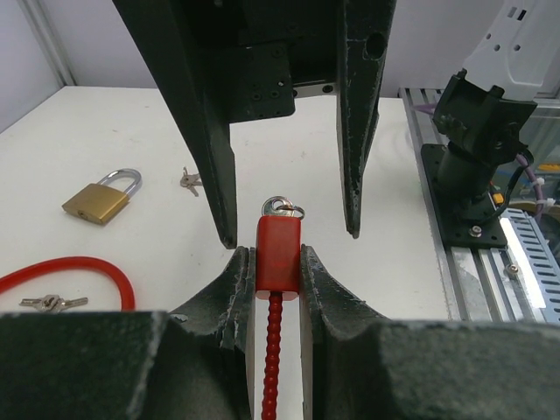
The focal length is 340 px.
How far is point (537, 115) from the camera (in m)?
0.598
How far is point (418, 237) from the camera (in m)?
0.400
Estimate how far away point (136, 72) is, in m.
0.730
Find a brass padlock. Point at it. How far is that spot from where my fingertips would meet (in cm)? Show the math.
Where the fingertips would meet: at (280, 255), depth ≈ 14.9 cm
Brass padlock: at (98, 201), depth ≈ 43.4 cm
Forward = object depth − fingertip depth = 43.4 − 14.9 = 28.5 cm
Right of the fingertips ≈ -23.2 cm
Down from the fingertips ≈ -3.3 cm
Distance = √(forward² + right² + down²) = √(28.5² + (-23.2)² + (-3.3)²) = 36.9 cm
